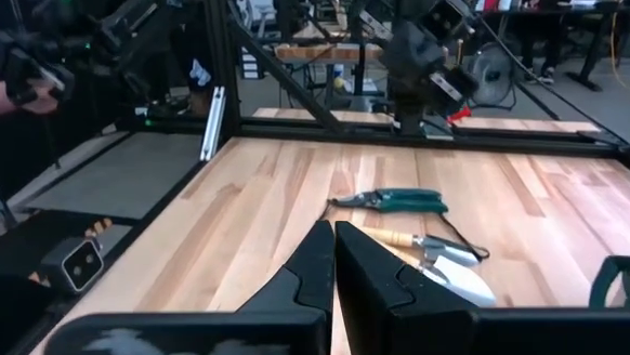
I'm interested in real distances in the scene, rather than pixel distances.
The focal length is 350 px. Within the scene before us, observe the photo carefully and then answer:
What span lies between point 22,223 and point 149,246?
1.936 meters

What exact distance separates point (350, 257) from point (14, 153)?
278.5cm

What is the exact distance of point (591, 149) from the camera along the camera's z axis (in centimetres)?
63.0

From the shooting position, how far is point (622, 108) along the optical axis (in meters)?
3.094

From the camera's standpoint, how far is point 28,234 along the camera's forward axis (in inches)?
68.15

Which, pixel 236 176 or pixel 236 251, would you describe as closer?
pixel 236 251

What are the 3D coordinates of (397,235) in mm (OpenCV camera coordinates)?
(100, 70, 432)

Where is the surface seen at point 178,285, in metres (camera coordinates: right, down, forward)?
(-0.152, 0.119, 0.385)

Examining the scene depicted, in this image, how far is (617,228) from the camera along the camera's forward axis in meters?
0.460

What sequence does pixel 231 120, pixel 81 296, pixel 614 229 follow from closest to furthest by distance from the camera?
1. pixel 81 296
2. pixel 614 229
3. pixel 231 120

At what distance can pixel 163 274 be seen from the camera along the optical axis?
1.310 ft

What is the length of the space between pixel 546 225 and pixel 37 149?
9.383 feet

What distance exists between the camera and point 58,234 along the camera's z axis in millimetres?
1729

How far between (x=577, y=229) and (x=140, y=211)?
6.500 feet

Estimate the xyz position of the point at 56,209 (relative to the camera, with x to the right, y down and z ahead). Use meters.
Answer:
(-1.458, 0.180, 1.930)

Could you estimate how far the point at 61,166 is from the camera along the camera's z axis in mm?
2431

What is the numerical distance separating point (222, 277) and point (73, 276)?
0.151m

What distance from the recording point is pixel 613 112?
9.997ft

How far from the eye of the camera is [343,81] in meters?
3.085

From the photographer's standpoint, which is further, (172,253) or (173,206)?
(173,206)

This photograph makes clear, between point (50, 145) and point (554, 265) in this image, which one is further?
point (50, 145)

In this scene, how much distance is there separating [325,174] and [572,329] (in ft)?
1.845

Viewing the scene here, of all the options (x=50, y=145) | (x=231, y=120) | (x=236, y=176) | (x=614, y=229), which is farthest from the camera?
(x=50, y=145)
